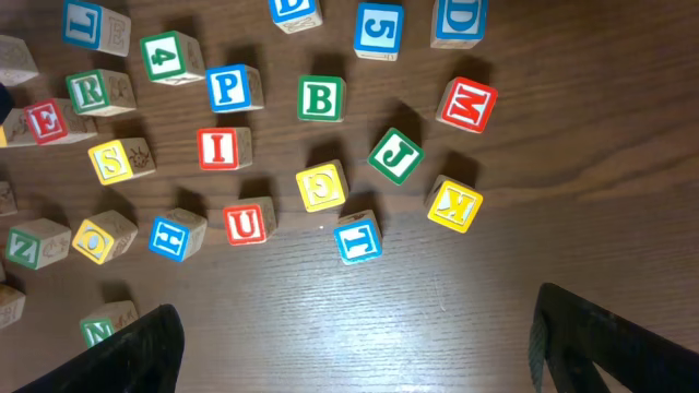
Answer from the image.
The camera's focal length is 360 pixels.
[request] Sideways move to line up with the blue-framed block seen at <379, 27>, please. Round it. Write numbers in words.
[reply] right by two centimetres
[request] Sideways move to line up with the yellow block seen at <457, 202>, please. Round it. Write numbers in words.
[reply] right by eight centimetres
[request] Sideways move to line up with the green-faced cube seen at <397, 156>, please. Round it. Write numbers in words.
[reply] right by three centimetres
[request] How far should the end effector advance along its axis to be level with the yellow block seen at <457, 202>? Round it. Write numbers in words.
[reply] fifteen centimetres
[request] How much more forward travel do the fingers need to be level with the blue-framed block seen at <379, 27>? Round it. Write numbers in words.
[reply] nineteen centimetres
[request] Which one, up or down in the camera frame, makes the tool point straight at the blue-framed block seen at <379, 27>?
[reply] up
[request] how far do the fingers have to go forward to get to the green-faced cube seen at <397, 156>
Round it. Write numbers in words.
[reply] seventeen centimetres
